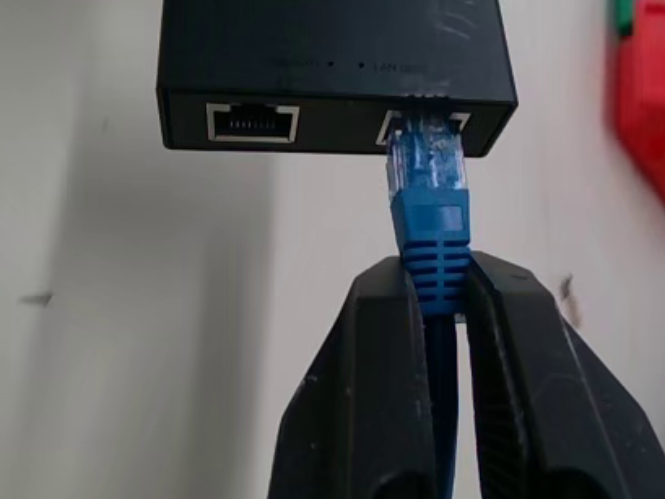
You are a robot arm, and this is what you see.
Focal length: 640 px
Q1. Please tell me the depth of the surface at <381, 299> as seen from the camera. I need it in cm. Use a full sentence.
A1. From the look of it, the surface at <381, 299> is 7.8 cm from the camera.

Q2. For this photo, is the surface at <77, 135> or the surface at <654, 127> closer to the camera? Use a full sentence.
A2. Checking the surface at <77, 135> against the surface at <654, 127>, the one with less depth is the surface at <77, 135>.

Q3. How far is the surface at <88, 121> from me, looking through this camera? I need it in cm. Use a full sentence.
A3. The camera sees the surface at <88, 121> at a depth of 16.6 cm.

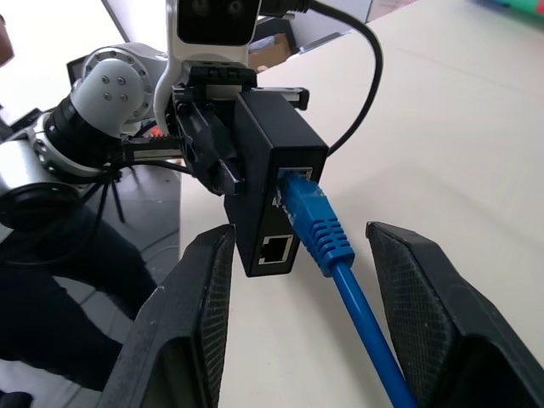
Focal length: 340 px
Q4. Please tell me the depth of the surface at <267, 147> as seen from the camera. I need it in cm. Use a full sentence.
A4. From the look of it, the surface at <267, 147> is 10.7 cm from the camera.

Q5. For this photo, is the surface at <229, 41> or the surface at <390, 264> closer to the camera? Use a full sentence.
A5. Checking the surface at <229, 41> against the surface at <390, 264>, the one with less depth is the surface at <390, 264>.

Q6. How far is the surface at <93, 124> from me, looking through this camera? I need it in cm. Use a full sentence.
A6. The camera sees the surface at <93, 124> at a depth of 24.5 cm.

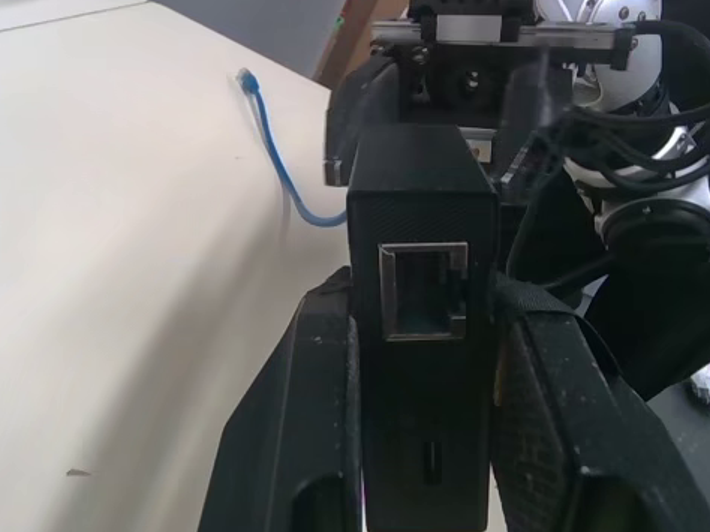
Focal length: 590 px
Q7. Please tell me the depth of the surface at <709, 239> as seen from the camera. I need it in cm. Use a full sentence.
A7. From the look of it, the surface at <709, 239> is 33.3 cm from the camera.

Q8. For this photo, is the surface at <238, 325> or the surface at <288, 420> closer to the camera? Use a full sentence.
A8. Checking the surface at <238, 325> against the surface at <288, 420>, the one with less depth is the surface at <288, 420>.

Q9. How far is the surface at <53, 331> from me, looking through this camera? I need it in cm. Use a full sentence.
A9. The camera sees the surface at <53, 331> at a depth of 24.2 cm.

